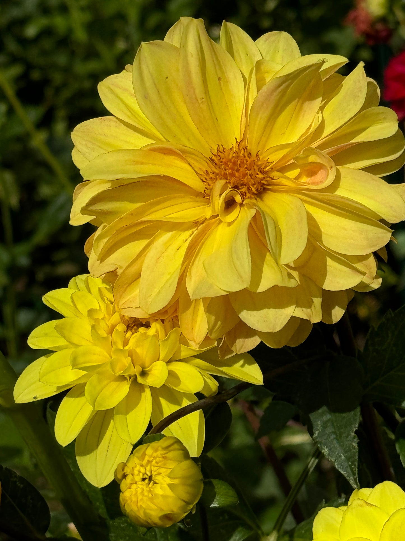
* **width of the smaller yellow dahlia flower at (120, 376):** 0.095 m
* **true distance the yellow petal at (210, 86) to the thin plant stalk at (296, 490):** 0.184 m
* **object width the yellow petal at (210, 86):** 0.024 m
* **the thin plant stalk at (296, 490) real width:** 0.004 m
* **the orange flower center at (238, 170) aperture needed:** 0.025 m
